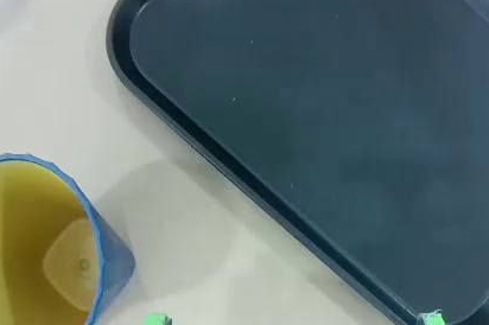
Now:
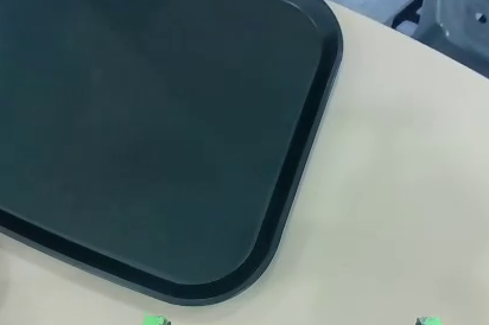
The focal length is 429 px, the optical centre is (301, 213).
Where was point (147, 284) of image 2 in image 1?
[386, 307]
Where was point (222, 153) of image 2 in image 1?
[482, 207]
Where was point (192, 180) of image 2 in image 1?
[454, 222]
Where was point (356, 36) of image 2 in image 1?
out of view
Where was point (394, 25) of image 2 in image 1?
out of view
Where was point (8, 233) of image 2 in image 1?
[258, 202]
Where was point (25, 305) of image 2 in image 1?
[242, 286]
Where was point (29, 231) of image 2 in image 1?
[278, 209]
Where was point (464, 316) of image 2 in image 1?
out of view
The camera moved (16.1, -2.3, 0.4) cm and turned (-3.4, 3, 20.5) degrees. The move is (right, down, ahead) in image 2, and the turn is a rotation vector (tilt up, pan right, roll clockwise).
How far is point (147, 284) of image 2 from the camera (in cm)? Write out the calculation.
Match in image 1: (386, 307)
Lens distortion: too large to triangulate
Depth by eye ≈ 27.5 cm
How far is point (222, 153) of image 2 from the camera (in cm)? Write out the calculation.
Match in image 1: (482, 207)
Lens distortion: too large to triangulate
Depth by eye ≈ 29.8 cm
